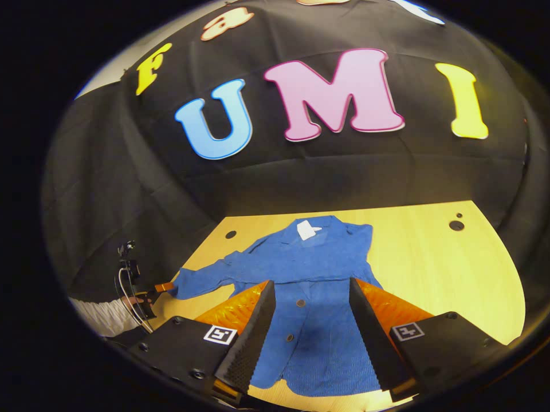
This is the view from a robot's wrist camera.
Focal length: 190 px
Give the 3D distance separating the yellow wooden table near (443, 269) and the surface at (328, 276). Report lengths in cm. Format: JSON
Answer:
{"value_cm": 30.1}
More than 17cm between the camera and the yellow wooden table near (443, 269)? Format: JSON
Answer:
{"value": true}
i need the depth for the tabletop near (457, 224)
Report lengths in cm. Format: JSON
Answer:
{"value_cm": 35.7}
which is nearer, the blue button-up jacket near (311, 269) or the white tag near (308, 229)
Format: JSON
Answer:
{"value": "blue button-up jacket"}
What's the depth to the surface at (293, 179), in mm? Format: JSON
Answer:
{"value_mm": 650}
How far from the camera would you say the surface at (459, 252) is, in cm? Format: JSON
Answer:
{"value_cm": 28.2}
